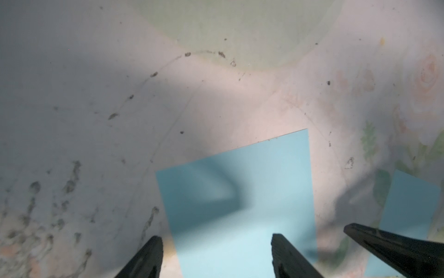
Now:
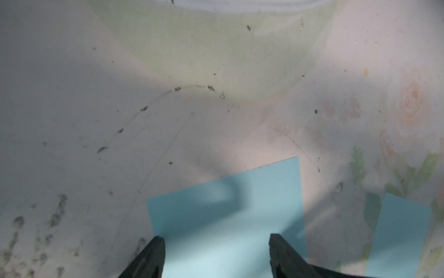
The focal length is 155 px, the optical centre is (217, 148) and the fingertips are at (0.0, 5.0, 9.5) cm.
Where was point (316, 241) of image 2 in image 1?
[325, 216]
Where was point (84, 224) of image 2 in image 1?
[98, 192]
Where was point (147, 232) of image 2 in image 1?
[160, 203]
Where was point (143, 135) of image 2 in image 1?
[154, 103]
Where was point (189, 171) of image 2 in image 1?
[200, 141]
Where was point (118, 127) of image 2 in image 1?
[128, 93]
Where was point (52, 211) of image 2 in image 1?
[67, 177]
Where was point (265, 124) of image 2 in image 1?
[277, 95]
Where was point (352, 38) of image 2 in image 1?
[369, 3]
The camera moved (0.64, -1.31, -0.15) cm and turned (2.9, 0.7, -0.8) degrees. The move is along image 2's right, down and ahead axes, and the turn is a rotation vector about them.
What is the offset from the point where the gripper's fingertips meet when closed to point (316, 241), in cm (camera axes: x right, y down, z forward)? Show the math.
Same point in image 1: (325, 216)
Lens distortion: small, but non-square pixels can throw off triangulation
Depth ≈ 14.3 cm
Right of the camera ≈ 9.2 cm
Down from the camera ≈ 8.0 cm
From the fingertips = (right, down, depth) − fingertips = (9.2, 8.0, 14.3) − (0.0, 5.0, 9.5) = (9.2, 3.0, 4.8) cm
Between the fingers? no
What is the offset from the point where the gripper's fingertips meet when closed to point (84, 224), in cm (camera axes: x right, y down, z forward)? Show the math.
Same point in image 1: (98, 192)
Lens distortion: small
Corrected for the turn = (98, 192) rotated by (-2.9, -0.7, 0.8) degrees = (92, 199)
Shift in y = 199 − 224 = -25 px
Pixels from centre = 199 − 148 = 51 px
Depth = (focal length × move down − pixels from centre × move ahead) / shift = (155 × (-1.31) − 51 × (-0.15)) / (-25) = (-203.05 − (-7.65)) / (-25) = -195.4 / (-25) = 7.8 cm
Right of the camera ≈ -6.7 cm
Down from the camera ≈ 3.6 cm
From the fingertips = (right, down, depth) − fingertips = (-6.7, 3.6, 7.8) − (0.0, 5.0, 9.5) = (-6.7, -1.4, -1.7) cm
Between the fingers? no
